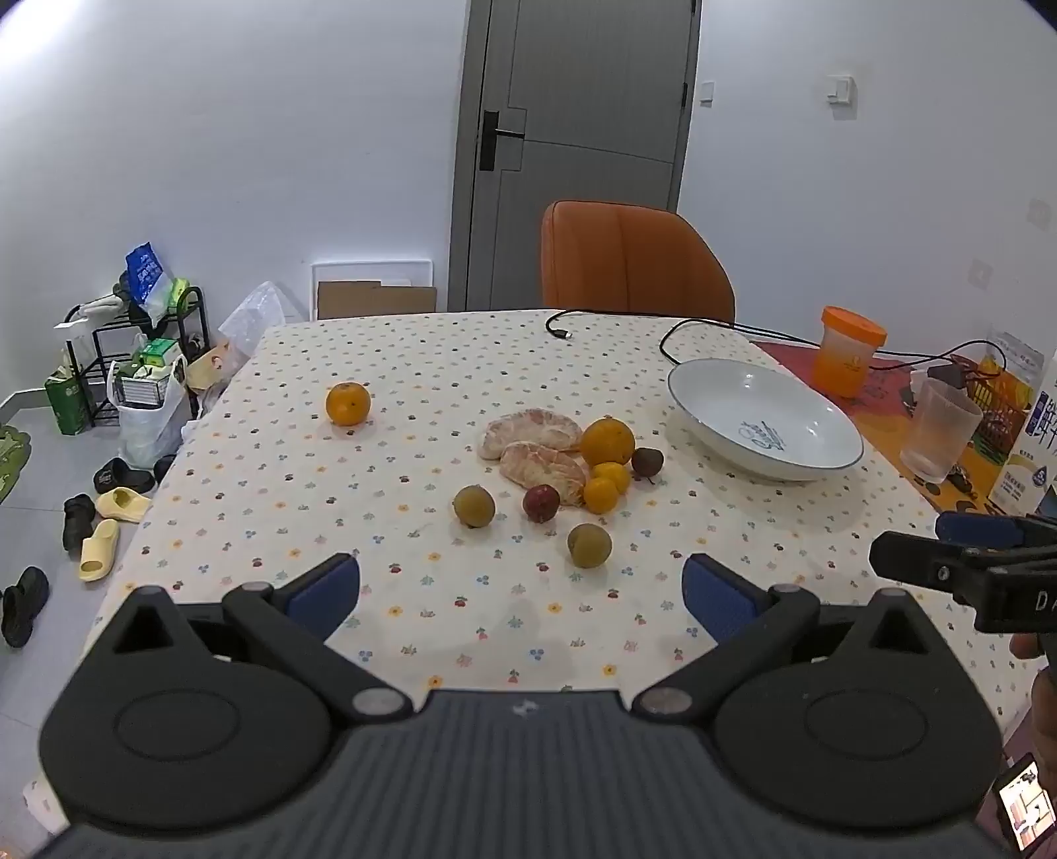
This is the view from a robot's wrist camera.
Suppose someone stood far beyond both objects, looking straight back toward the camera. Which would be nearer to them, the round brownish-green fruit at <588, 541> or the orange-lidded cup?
the orange-lidded cup
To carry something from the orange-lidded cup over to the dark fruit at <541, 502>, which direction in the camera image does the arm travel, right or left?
left
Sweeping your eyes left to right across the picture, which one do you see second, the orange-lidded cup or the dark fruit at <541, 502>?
the orange-lidded cup
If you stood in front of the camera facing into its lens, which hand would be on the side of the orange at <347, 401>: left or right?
right
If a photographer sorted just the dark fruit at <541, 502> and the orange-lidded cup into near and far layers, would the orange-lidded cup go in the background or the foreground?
the background
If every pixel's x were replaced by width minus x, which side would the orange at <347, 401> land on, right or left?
right
